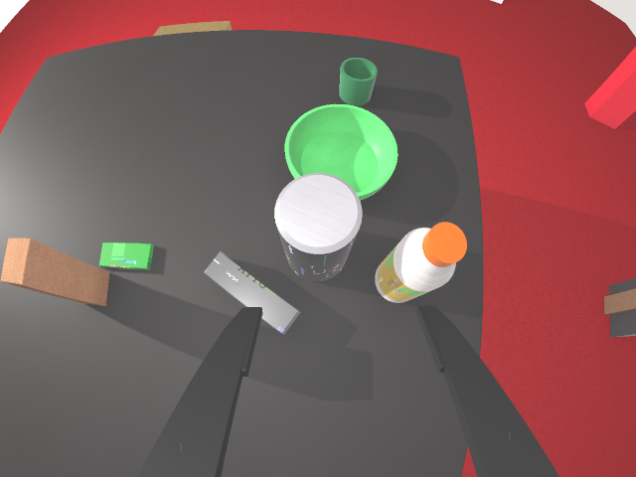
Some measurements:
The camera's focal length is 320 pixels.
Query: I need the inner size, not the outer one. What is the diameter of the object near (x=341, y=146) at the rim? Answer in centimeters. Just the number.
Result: 12.0
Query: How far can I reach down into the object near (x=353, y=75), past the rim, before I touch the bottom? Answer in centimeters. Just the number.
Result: 4.8
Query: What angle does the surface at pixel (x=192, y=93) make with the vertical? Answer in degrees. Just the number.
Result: 90
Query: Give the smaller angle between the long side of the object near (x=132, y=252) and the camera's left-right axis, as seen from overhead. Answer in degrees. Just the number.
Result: 0
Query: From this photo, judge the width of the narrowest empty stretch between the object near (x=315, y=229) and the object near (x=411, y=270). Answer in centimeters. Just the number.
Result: 3.5
